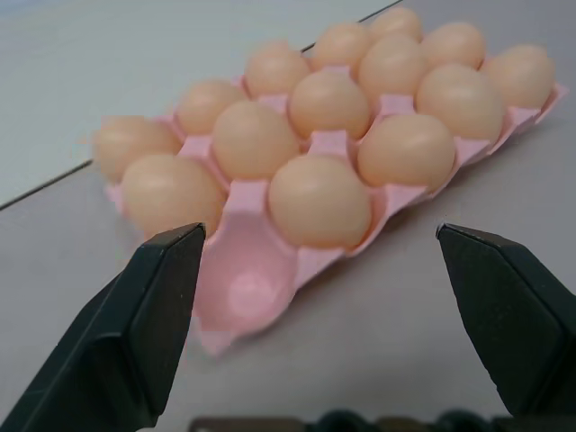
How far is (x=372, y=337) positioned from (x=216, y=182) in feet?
0.292

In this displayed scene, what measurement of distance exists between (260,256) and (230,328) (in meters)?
0.030

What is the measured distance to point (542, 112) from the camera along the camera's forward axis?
0.186m

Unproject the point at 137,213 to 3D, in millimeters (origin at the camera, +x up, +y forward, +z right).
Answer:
(1, 142, -61)

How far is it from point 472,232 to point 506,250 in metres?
0.013

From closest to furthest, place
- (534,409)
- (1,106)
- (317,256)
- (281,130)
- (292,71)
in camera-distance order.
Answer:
1. (534,409)
2. (317,256)
3. (281,130)
4. (292,71)
5. (1,106)

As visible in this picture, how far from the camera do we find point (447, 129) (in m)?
0.164

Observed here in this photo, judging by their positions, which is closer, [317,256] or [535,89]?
[317,256]

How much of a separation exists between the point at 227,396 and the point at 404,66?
175 mm

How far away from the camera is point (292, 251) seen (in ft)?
0.453

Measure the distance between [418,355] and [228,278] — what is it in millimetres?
77

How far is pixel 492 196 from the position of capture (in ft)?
0.583

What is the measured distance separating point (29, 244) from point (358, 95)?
0.181 metres

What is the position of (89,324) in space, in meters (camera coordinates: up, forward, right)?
(-0.019, 0.061, -0.034)

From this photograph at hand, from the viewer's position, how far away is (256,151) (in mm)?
156

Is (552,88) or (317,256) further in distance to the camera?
(552,88)

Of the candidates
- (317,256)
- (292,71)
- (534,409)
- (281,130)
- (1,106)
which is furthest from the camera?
(1,106)

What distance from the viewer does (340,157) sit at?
0.516ft

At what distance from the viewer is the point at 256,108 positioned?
0.532ft

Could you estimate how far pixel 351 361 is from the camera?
12.9 cm

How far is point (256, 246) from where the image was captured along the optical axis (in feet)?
0.476

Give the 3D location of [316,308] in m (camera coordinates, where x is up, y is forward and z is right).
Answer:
(-0.037, 0.146, 0.012)

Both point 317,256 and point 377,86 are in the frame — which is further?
point 377,86
